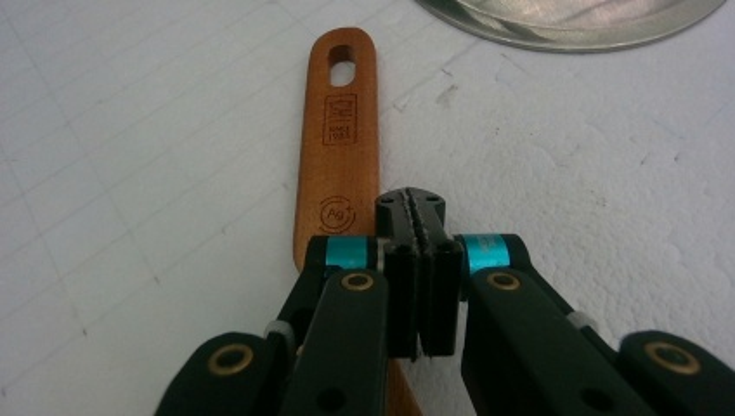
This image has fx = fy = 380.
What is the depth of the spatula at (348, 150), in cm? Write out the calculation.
Actual size ≈ 2.3 cm
Edges: (302, 146), (376, 153)
Apparent size = √((376 - 302)² + (153 - 146)²) = 74 px
Depth = focal length × actual size / apparent size = 380 × 2.3 / 74 = 11.8 cm
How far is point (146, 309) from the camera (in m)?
0.110
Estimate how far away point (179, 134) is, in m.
0.136
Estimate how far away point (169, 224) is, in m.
0.121
